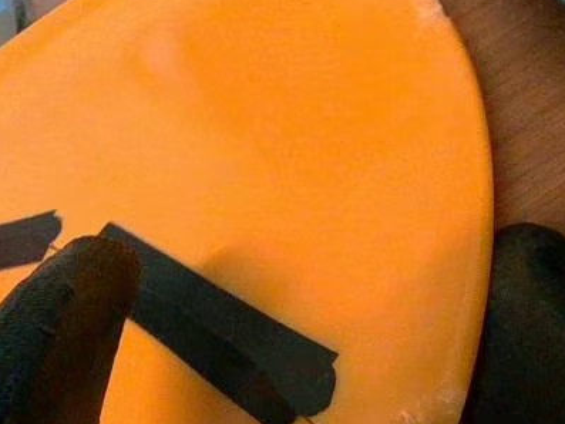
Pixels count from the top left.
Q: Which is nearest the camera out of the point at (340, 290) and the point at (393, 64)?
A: point at (340, 290)
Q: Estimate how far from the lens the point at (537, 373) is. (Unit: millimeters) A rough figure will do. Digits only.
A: 76
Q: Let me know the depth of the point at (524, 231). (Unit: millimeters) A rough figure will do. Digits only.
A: 90
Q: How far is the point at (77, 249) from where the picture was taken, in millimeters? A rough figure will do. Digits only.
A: 92
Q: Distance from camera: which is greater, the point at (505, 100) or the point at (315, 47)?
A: point at (315, 47)
